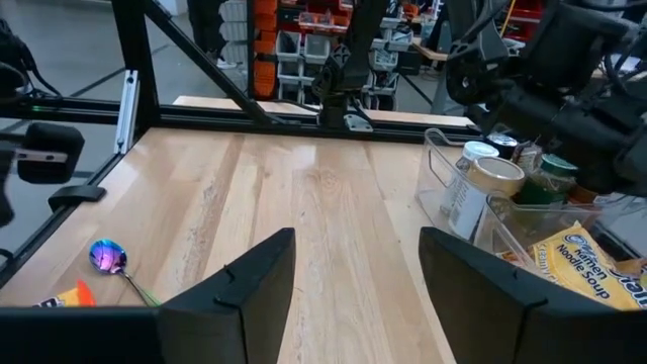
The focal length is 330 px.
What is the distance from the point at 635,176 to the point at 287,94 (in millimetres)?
2447

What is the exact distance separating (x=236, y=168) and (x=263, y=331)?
1.607 ft

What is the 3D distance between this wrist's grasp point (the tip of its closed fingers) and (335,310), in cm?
24.9

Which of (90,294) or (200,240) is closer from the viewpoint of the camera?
(90,294)

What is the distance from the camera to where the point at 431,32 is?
2.114 meters

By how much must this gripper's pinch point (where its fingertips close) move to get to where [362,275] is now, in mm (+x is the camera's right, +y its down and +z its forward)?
(32, 88, 266)

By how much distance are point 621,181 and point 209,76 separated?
1.964 feet

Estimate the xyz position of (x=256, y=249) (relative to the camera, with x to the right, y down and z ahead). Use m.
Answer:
(-0.018, 0.017, 0.086)

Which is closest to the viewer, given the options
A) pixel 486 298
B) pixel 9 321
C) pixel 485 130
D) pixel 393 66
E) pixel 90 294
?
pixel 9 321

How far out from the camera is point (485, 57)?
1.157 feet

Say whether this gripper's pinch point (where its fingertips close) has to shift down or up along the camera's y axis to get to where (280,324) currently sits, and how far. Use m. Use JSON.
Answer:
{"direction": "down", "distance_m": 0.019}

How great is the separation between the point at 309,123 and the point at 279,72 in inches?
76.89

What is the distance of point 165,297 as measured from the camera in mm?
324

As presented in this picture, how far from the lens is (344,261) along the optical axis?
1.281ft

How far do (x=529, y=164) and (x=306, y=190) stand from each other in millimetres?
317

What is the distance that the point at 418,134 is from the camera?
2.283 feet

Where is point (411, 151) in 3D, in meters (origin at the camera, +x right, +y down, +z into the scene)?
(0.177, -0.065, 0.663)

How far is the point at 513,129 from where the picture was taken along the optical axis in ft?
1.160

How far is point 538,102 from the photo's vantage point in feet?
1.082

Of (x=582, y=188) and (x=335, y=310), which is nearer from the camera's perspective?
(x=335, y=310)

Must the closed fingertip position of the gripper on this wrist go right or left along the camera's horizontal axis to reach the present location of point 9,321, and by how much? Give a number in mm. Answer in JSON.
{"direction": "left", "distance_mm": 44}

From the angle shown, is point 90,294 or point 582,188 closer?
point 90,294

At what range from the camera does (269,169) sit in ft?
1.795

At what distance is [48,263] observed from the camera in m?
0.342

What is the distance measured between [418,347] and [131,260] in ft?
1.029

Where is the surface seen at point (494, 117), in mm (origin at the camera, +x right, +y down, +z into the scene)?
(190, -73, 362)

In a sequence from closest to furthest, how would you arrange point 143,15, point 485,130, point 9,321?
point 9,321 < point 485,130 < point 143,15
